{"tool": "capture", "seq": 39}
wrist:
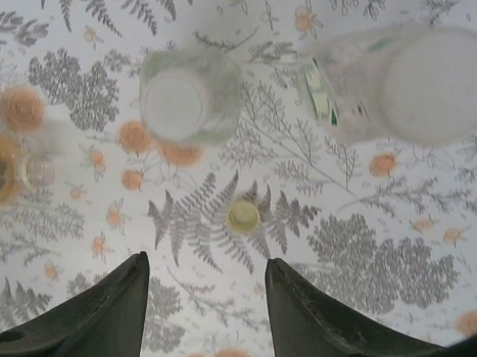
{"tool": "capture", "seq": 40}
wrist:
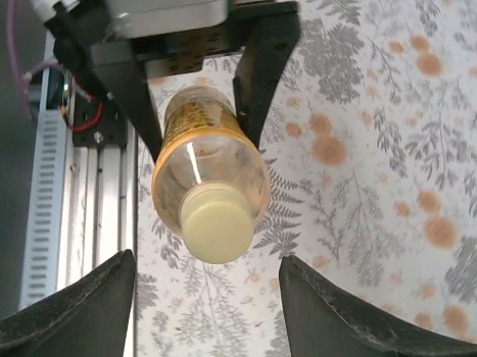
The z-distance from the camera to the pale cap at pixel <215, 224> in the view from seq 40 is 16 cm.
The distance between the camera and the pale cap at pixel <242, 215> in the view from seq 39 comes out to 37 cm.
